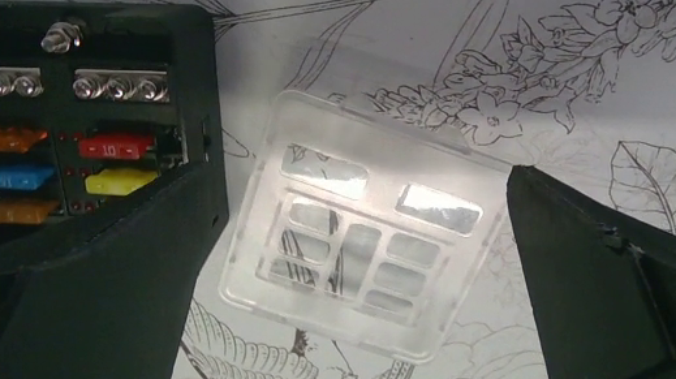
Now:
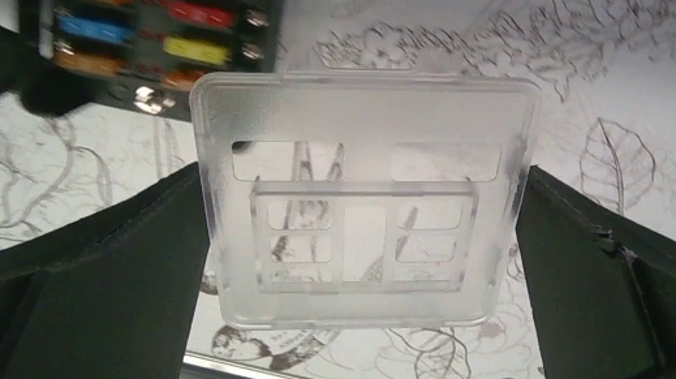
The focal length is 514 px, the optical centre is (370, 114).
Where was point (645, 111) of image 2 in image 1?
[675, 120]
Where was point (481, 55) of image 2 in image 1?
[458, 102]
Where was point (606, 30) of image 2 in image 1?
[600, 40]
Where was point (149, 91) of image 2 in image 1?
hidden
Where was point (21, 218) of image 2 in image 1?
hidden
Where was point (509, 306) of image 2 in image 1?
hidden
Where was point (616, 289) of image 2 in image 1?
on the gripper
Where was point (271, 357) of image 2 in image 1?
out of view
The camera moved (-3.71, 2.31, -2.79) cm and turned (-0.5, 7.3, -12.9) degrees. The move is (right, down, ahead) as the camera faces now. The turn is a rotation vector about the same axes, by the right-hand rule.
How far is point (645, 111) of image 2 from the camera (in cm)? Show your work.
In image 1: (675, 120)
Lens distortion: small
Corrected for the turn = (675, 120) rotated by (0.5, -7.3, 12.9) degrees = (585, 172)
Parallax in y = 172 - 111 = 61 px
Pixels from centre = 172 - 114 = 58 px
Depth = (focal length * move down - pixels from centre * move ahead) / parallax = (514 * 2.31 - 58 * (-2.79)) / 61 = (1187.34 - (-161.82)) / 61 = 1349.16 / 61 = 22.1 cm
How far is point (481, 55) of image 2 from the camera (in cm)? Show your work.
In image 1: (458, 102)
Lens distortion: small
Corrected for the turn = (458, 102) rotated by (0.5, -7.3, 12.9) degrees = (393, 110)
Parallax in x = 393 - 481 = -88 px
Pixels from centre = 393 - 370 = 23 px
Depth = (focal length * move right - pixels from centre * move ahead) / parallax = (514 * (-3.71) - 23 * (-2.79)) / (-88) = (-1906.94 - (-64.17)) / (-88) = -1842.77 / (-88) = 20.9 cm
